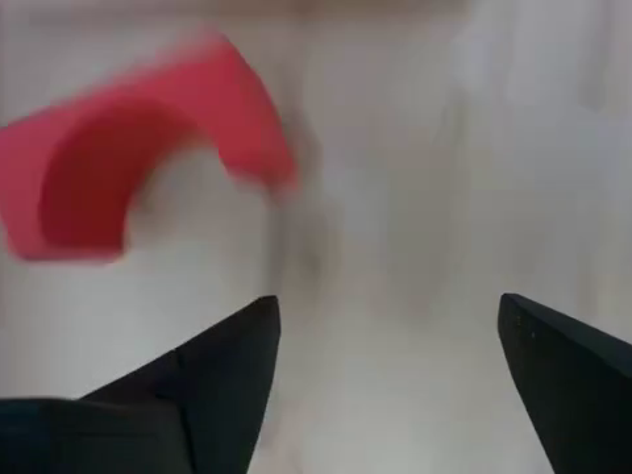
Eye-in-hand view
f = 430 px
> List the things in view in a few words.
Red arch-shaped block, dark gripper fingers, pale surface
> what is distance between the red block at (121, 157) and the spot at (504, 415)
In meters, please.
About 0.135 metres
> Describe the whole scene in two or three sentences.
A red, arch-shaped block rests on a pale, wood-like surface in the upper left of the view. Two dark gripper fingers reach in from the bottom corners, with a gap between them. The image is rather blurry.
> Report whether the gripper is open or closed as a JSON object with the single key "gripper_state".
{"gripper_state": "open"}
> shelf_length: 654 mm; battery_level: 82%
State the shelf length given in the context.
The shelf length is 654 mm.
